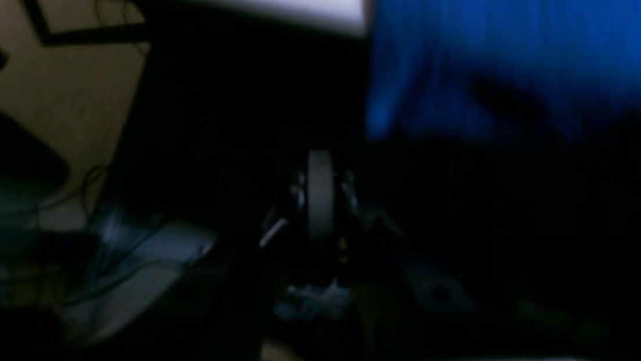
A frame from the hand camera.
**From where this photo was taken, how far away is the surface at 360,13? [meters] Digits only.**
0.102

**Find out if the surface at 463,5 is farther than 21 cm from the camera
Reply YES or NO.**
NO

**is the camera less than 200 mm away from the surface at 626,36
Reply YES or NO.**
YES

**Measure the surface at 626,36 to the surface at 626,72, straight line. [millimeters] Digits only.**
10

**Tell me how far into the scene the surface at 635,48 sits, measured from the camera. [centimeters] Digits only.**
9.5

